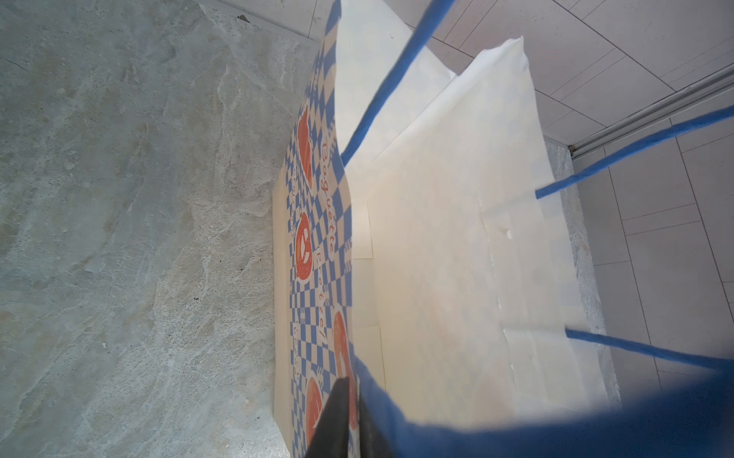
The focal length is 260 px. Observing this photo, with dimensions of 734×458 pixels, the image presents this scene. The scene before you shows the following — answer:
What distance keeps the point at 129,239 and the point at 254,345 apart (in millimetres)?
181

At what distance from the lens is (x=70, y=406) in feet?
0.795

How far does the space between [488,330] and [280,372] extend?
0.216m

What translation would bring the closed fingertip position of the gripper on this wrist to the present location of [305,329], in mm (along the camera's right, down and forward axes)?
(-33, 5, 78)

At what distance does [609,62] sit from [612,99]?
4.51 inches

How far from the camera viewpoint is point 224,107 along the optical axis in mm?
362

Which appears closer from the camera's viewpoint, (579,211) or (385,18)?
(385,18)

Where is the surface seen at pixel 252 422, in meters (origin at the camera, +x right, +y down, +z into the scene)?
(-0.120, 0.198, 0.298)

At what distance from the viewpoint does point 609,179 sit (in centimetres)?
73.4

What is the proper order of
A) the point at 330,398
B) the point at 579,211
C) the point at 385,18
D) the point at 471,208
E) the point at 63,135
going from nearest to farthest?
1. the point at 330,398
2. the point at 385,18
3. the point at 471,208
4. the point at 63,135
5. the point at 579,211

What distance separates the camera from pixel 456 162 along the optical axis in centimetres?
22.3

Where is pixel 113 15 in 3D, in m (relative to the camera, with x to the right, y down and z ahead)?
(-0.312, -0.273, 0.330)

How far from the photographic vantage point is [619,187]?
711 millimetres

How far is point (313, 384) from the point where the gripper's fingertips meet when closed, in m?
0.067

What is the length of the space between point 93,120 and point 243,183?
6.75 inches

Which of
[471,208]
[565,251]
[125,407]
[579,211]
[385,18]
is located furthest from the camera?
[579,211]

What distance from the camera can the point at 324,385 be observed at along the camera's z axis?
128mm

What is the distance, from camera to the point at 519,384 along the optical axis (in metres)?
0.177

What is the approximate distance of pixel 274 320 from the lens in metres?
0.324

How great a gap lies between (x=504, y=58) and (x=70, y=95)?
0.447 meters

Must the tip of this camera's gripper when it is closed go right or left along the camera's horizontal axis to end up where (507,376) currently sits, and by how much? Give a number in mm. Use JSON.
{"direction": "right", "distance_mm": 111}

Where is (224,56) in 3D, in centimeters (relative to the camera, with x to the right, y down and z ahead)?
(-19.5, -25.6, 37.9)

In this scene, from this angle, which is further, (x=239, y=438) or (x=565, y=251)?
(x=239, y=438)

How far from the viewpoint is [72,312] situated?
25.7 cm

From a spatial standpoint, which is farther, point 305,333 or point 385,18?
point 305,333

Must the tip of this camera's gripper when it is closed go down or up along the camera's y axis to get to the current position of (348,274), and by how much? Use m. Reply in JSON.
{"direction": "up", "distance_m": 0.038}

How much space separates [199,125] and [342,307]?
1.168 feet
